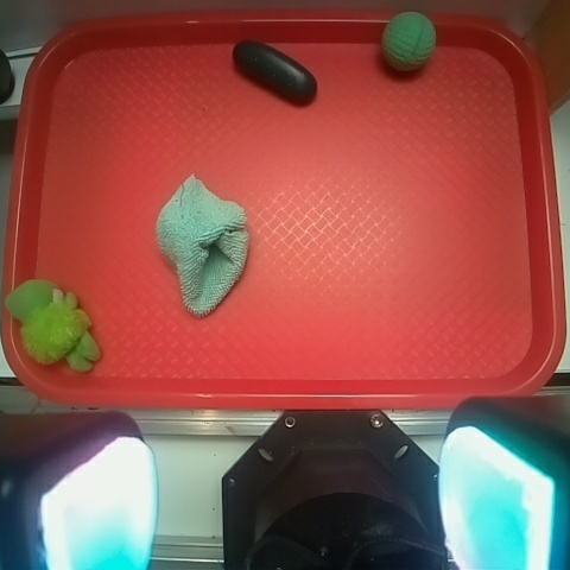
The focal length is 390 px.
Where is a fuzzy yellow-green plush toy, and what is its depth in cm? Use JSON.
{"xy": [54, 325], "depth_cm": 26.5}
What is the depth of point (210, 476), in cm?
28.1
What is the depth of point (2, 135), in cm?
31.6
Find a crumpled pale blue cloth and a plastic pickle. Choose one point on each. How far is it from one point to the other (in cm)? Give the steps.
Crumpled pale blue cloth: at (206, 244), depth ~ 25.2 cm
Plastic pickle: at (274, 73), depth ~ 29.1 cm
Difference in the image plane ~ 14.2 cm
Depth difference = 29.1 - 25.2 = 3.9 cm
Total distance = sqrt(difference in the image plane**2 + depth difference**2) = sqrt(14.2**2 + 3.9**2) = 14.7 cm
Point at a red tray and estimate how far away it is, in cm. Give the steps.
Pixel: (542, 213)
Opposite edges: (10, 211), (557, 211)
Span in the image = 557 - 10 = 547 px
Real span ~ 41.2 cm
Depth = focal length * real span / span in the image = 390 * 41.2 / 547 = 29.4 cm
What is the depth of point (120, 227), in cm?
29.9
